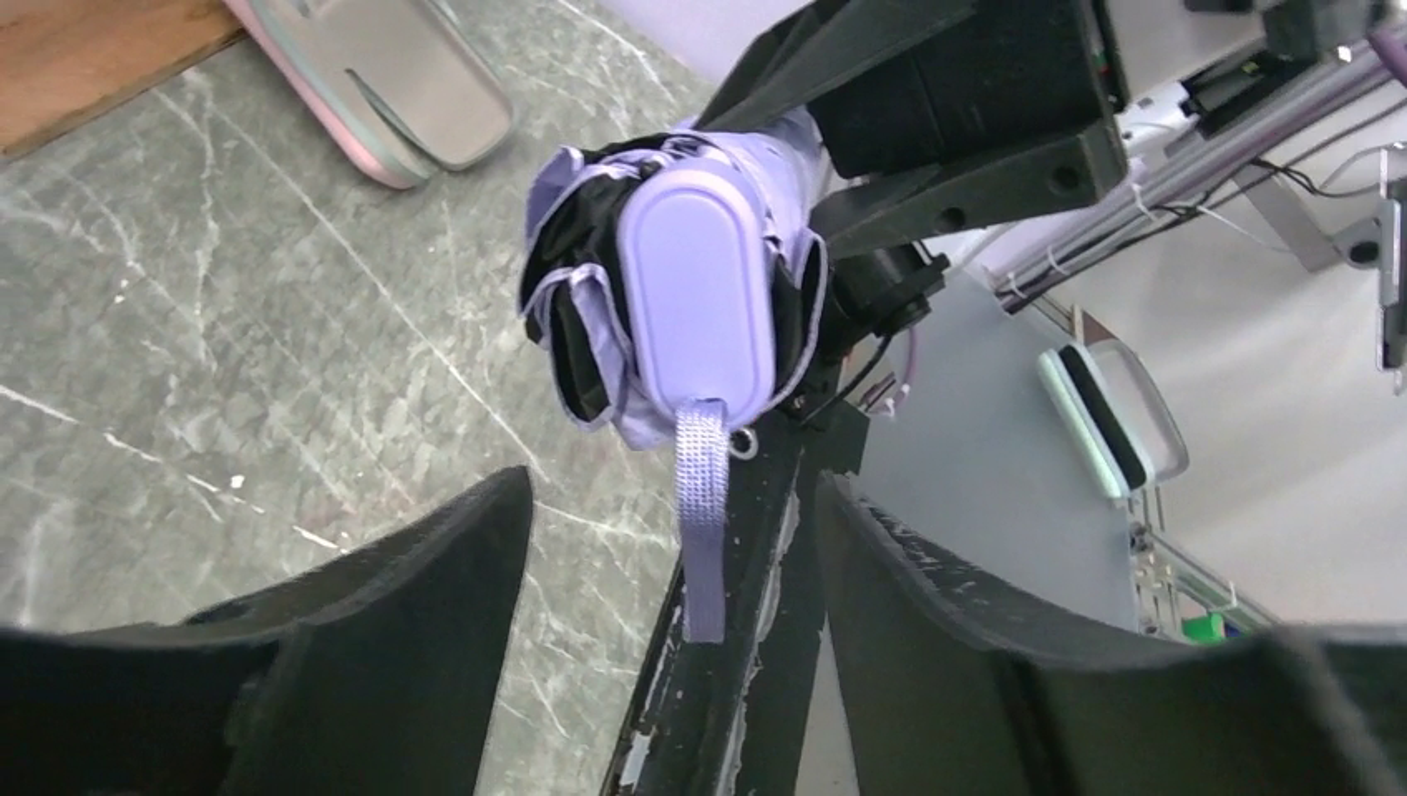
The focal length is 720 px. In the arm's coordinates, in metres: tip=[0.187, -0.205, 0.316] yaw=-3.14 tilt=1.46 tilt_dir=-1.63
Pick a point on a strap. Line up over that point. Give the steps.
Strap: pixel (701, 448)
Where the gripper would land: (672, 486)
Offset right in the image ≈ -0.003 m
Offset up in the image ≈ 0.000 m
Image right, in the arm's axes = (cos(yaw), sin(yaw)) = (cos(-3.14), sin(-3.14)) = (-1.000, -0.002)
Image up, in the arm's axes = (-sin(yaw), cos(yaw)) = (0.002, -1.000)
Move = offset right × image right + offset up × image up = -0.003 × (-1.000, -0.002) + 0.000 × (0.002, -1.000) = (0.003, 0.000) m
Goal = tip + move = (0.187, -0.205) + (0.003, 0.000) = (0.190, -0.205) m
Distance to move = √(0.003² + 0.000²) = 0.003 m
Lined up already (within 0.02 m)? 0.003 < 0.02, so yes
